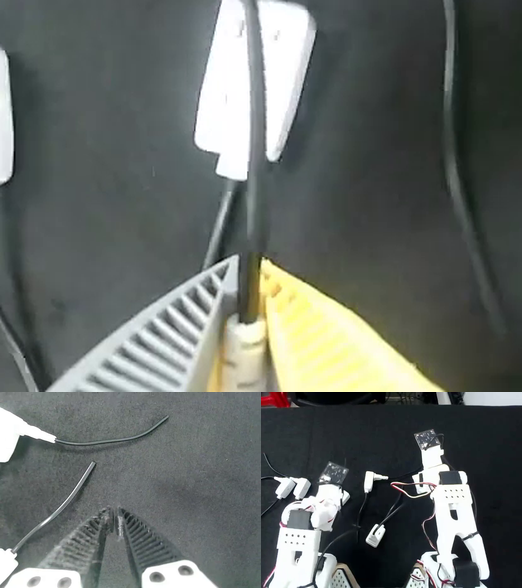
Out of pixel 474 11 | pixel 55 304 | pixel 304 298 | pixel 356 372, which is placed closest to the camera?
pixel 356 372

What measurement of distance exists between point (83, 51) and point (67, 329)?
0.354 ft

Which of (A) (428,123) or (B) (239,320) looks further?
(A) (428,123)

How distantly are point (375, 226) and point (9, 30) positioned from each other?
6.15 inches

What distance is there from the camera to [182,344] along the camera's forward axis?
100 millimetres

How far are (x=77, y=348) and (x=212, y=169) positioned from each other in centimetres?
8.9

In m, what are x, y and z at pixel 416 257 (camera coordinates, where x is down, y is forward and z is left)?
(0.022, 0.206, -0.056)

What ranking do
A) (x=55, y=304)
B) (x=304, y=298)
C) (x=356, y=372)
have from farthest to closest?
(x=55, y=304) > (x=304, y=298) > (x=356, y=372)

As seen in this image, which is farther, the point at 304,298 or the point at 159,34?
the point at 159,34

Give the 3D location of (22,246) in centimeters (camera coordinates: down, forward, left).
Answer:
(2.0, 22.8, 9.3)

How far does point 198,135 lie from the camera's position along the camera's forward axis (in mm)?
199

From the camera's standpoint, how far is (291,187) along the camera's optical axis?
0.210 metres

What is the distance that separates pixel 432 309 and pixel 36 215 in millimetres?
154

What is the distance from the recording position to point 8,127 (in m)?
0.217

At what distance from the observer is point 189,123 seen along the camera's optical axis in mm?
213

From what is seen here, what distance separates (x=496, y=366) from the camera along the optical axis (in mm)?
205

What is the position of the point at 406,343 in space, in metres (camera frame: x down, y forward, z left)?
(0.054, 0.209, -0.053)

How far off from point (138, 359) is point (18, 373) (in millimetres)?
163

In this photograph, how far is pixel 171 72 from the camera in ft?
0.696

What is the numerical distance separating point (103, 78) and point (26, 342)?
0.355 ft

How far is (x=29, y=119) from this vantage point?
22.2 centimetres

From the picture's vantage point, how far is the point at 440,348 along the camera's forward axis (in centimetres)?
20.7

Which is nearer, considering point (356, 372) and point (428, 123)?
point (356, 372)
